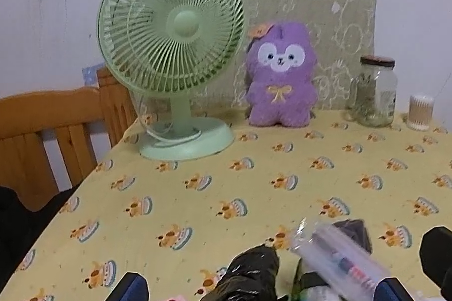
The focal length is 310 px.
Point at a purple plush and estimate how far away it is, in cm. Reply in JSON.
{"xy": [281, 78], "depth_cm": 54.9}
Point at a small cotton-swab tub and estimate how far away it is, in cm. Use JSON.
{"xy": [420, 113], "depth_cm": 56.7}
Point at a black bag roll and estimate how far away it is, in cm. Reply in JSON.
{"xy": [243, 287], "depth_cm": 18.6}
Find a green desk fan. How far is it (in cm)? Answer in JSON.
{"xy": [171, 53], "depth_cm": 35.2}
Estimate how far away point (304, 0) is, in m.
0.56
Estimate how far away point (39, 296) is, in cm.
23.1
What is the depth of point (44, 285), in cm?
24.4
